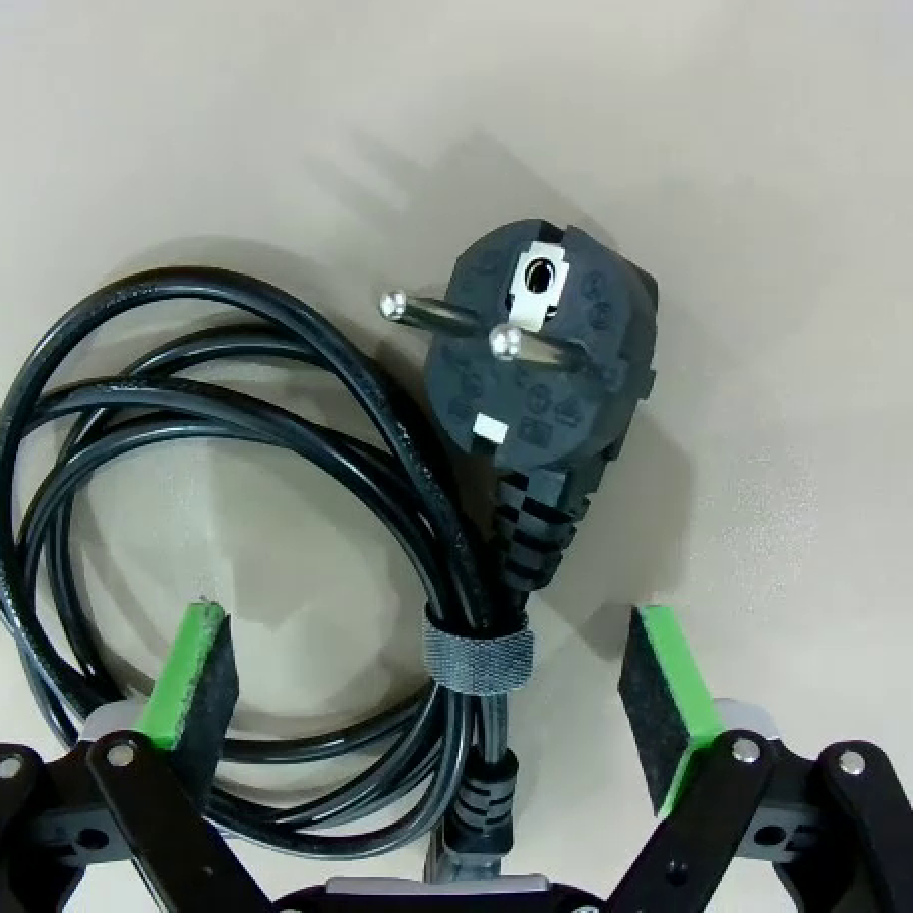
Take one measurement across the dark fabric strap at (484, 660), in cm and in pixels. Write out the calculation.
Physical span ≈ 2.0 cm
Edges: (425, 657), (534, 663)
Span in the image = √((534 - 425)² + (663 - 657)²) = 109 px
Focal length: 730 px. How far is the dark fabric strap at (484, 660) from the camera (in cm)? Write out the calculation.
Depth = focal length × physical span / span in the image = 730 × 2.0 / 109 = 13.4 cm
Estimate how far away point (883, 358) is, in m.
0.122
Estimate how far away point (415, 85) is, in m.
0.117
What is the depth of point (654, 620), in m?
0.128
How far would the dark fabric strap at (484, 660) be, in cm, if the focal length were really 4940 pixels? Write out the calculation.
Depth = focal length × physical span / span in the image = 4940 × 2.0 / 109 = 90.6 cm
